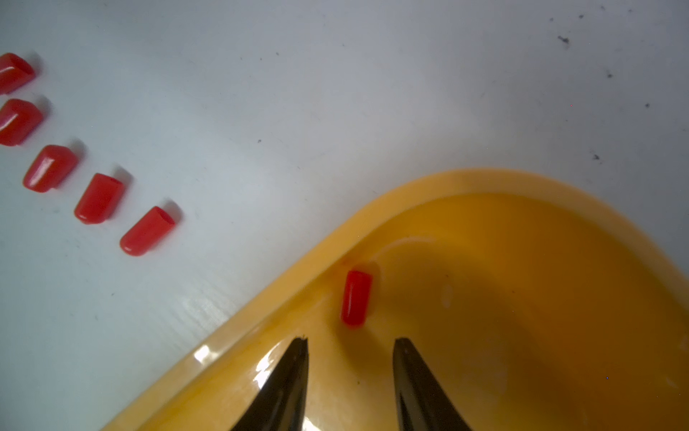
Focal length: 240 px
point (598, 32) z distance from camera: 12.3 centimeters
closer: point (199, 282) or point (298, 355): point (298, 355)
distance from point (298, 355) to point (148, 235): 9.5 centimeters
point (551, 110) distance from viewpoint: 12.1 centimeters
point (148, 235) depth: 11.9 centimeters
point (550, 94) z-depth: 12.2 centimeters
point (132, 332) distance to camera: 12.0 centimeters
